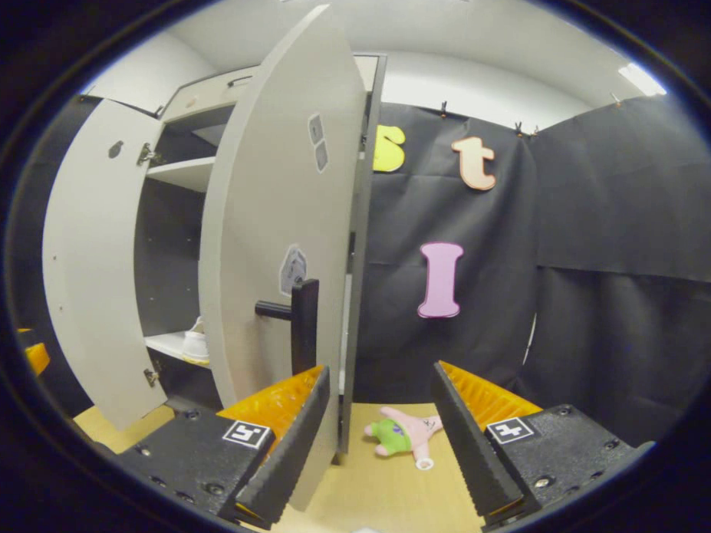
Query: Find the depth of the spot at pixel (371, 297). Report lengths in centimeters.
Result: 89.3cm
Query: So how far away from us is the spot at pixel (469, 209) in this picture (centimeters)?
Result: 85.7cm
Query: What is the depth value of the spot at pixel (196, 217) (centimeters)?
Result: 62.8cm
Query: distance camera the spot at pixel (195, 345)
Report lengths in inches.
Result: 14.8in
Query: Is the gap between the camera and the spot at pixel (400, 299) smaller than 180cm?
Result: yes
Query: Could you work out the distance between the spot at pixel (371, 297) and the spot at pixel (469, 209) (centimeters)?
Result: 53.5cm
